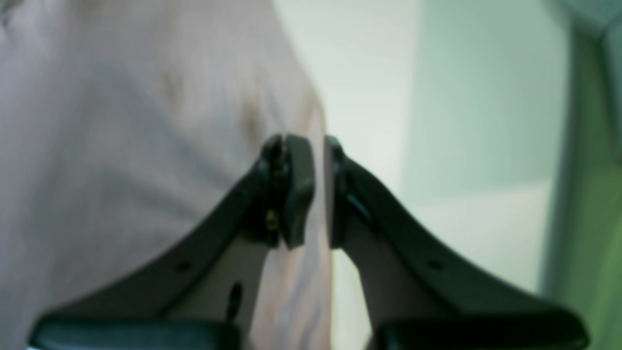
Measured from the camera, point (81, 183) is 13.7 cm away.
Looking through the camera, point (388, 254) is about 6.6 cm away.
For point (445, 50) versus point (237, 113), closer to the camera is point (237, 113).
